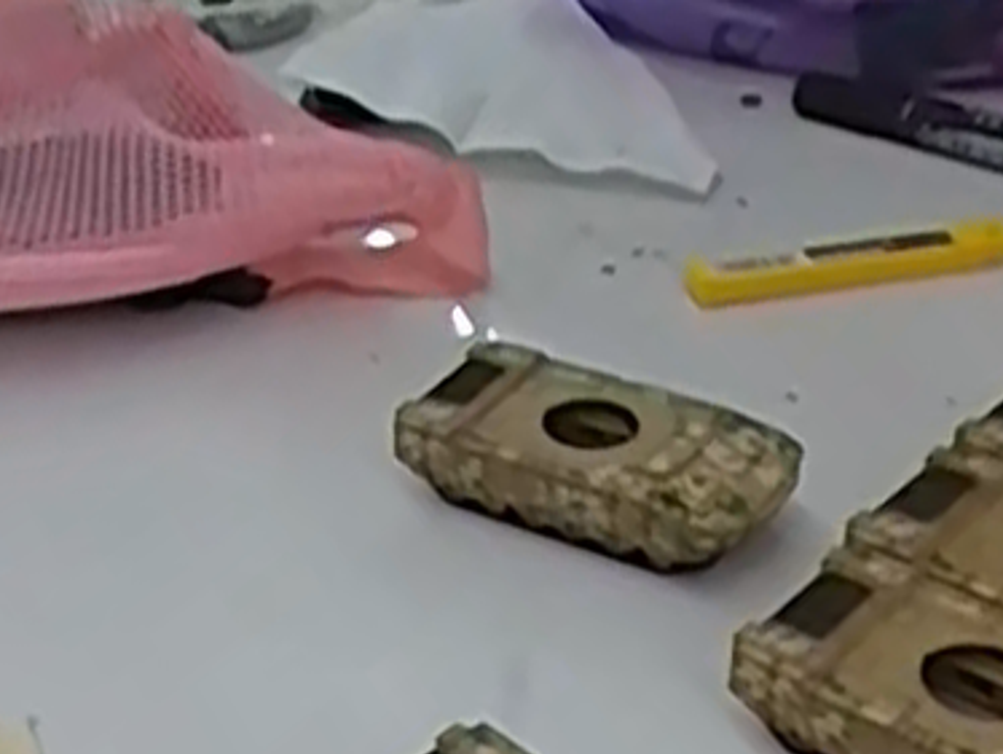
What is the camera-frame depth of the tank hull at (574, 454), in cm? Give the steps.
Opposite edges: (405, 401), (774, 515)
Physical span across the line of sight ≈ 10.0 cm
Apparent span = √((774 - 405)² + (515 - 401)²) = 386 px
Focal length ≈ 1790 px
Depth = focal length · physical span / apparent span = 1790 · 10.0 / 386 = 46.4 cm
